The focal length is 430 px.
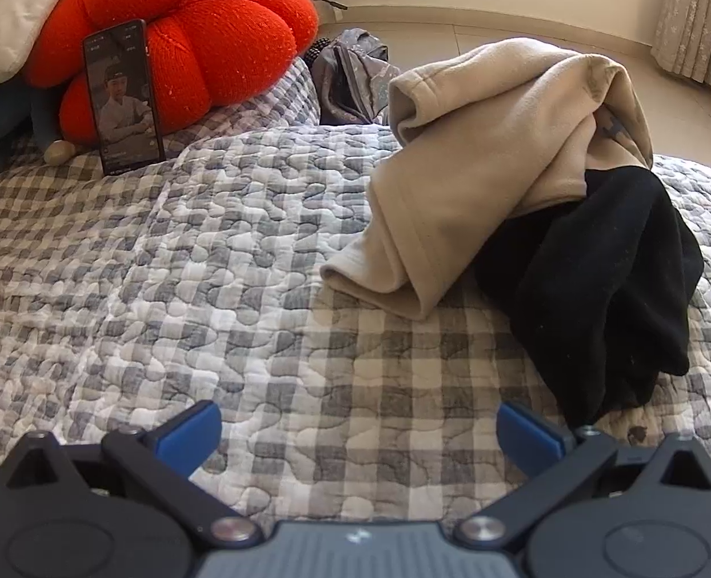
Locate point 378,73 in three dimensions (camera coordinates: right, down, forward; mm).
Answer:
(40, -381, 688)

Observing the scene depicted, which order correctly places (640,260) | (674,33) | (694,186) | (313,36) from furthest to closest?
(674,33) → (313,36) → (694,186) → (640,260)

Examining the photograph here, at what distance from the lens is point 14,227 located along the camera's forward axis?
365 millimetres

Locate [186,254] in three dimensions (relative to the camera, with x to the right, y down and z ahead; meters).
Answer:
(-0.121, -0.025, 0.290)

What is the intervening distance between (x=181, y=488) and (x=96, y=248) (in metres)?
0.328

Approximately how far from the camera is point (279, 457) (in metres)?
0.199

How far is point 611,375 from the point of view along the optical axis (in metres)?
0.185

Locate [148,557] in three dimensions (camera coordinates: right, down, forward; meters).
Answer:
(-0.031, 0.039, 0.048)

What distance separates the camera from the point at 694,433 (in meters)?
0.177

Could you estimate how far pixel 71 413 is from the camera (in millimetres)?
214

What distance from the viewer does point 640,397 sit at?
18.9 centimetres

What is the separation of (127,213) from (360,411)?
0.283 m

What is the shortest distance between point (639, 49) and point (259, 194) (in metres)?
2.383

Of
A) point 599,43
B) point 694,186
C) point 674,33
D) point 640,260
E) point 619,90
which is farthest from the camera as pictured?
point 599,43

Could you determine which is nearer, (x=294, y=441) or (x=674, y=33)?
(x=294, y=441)

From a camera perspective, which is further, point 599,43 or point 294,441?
point 599,43

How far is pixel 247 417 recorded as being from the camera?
0.215 metres

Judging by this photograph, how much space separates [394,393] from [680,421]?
17.0 centimetres

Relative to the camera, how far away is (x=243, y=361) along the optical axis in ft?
0.781

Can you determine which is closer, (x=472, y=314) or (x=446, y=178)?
(x=446, y=178)

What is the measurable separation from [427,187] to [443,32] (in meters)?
1.917

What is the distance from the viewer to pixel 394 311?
0.813 feet

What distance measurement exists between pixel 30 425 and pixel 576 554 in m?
0.310
